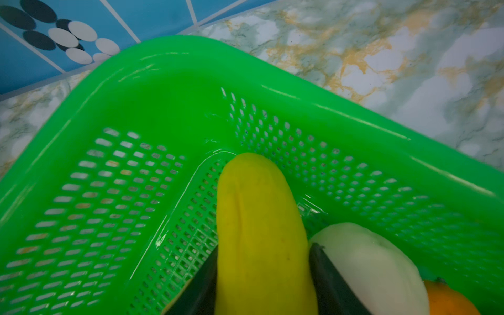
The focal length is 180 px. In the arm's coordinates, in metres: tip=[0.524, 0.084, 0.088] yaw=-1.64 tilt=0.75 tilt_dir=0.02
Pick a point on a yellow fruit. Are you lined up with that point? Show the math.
Yellow fruit: pixel (264, 283)
Where the gripper would land if lowered straight down: (262, 254)
Gap right in the image: about 0.003 m
Gap up in the image: about -0.004 m
Image right, in the arm's axes = (cos(yaw), sin(yaw)) = (cos(-1.64), sin(-1.64)) = (-0.069, -0.998)
Image up, in the arm's axes = (-sin(yaw), cos(yaw)) = (0.998, -0.069)
Move = gap right * image right + gap up * image up = 0.003 * (-0.069, -0.998) + (-0.004) * (0.998, -0.069) = (-0.004, -0.003) m
New position = tip + move = (0.524, 0.084) + (-0.004, -0.003) = (0.520, 0.081) m
Distance to move = sqrt((-0.004)^2 + (-0.003)^2) = 0.005 m
Lined up (within 0.02 m)? 0.005 < 0.02, so yes
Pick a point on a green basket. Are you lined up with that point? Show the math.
Green basket: pixel (109, 186)
Where the gripper would land if lowered straight down: (262, 254)
Gap right in the image: about -0.106 m
Gap up in the image: about 0.035 m
Image right, in the arm's axes = (cos(yaw), sin(yaw)) = (cos(-1.64), sin(-1.64)) = (-0.069, -0.998)
Image up, in the arm's axes = (-sin(yaw), cos(yaw)) = (0.998, -0.069)
Move = gap right * image right + gap up * image up = -0.106 * (-0.069, -0.998) + 0.035 * (0.998, -0.069) = (0.042, 0.103) m
New position = tip + move = (0.524, 0.084) + (0.042, 0.103) = (0.566, 0.187) m
Distance to move = sqrt(0.042^2 + 0.103^2) = 0.111 m
Lined up (within 0.02 m)? 0.111 >= 0.02, so no
